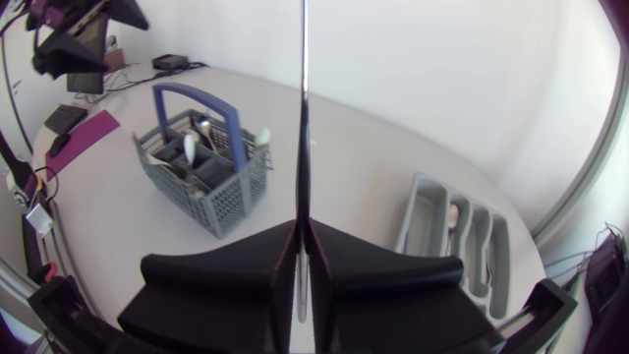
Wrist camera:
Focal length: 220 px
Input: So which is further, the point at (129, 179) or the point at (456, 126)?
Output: Of the point at (129, 179) and the point at (456, 126), the one sitting further away is the point at (456, 126).
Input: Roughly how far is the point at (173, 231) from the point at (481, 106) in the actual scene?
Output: The distance separating the point at (173, 231) and the point at (481, 106) is roughly 86.1 cm.
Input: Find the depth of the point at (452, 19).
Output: From where the picture was taken, the point at (452, 19) is about 43.1 cm away.
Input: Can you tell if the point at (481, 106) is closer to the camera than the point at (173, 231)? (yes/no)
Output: No.
